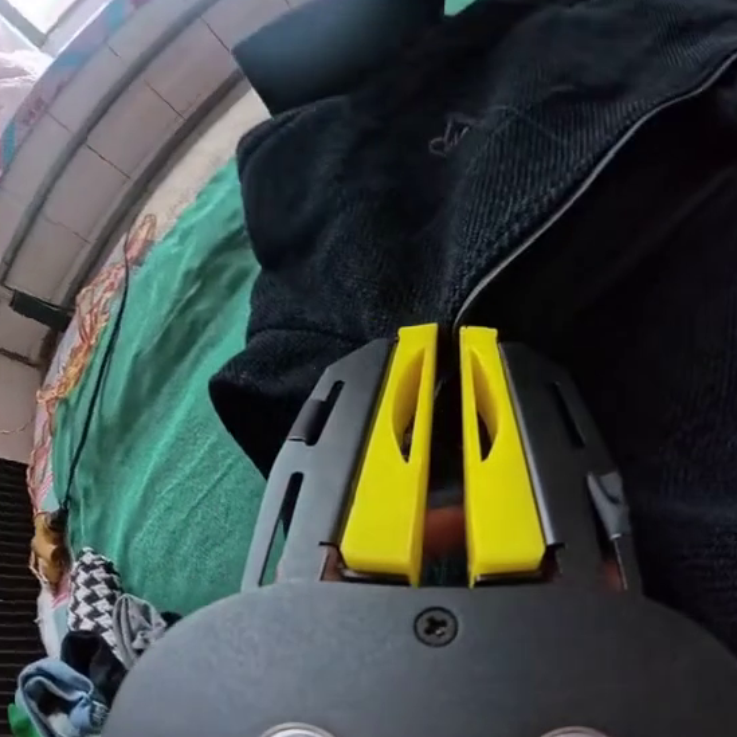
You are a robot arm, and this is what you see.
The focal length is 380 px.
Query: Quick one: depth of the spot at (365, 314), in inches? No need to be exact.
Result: 11 in
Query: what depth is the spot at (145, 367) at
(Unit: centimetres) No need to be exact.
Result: 50 cm
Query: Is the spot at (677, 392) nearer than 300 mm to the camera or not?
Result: yes
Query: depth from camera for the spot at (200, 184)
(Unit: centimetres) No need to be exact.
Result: 61 cm
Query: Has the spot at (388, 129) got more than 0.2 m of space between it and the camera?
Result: yes
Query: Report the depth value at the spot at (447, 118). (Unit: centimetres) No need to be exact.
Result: 31 cm
